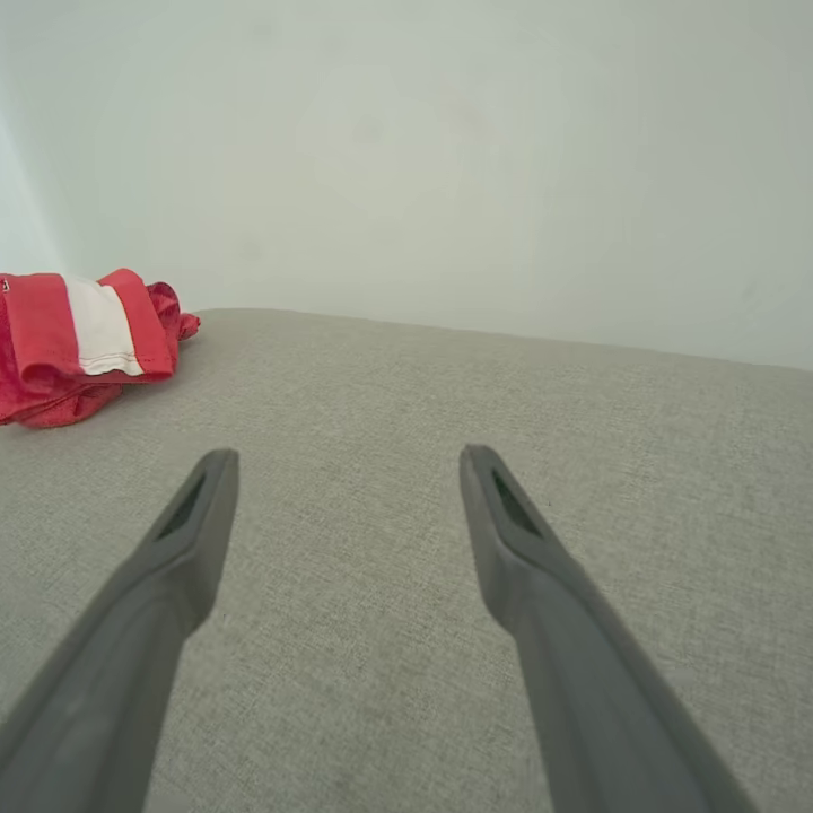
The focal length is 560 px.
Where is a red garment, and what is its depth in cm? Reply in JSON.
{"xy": [64, 337], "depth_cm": 38.9}
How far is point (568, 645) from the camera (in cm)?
7.1
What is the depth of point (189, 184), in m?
0.79
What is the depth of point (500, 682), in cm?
18.7
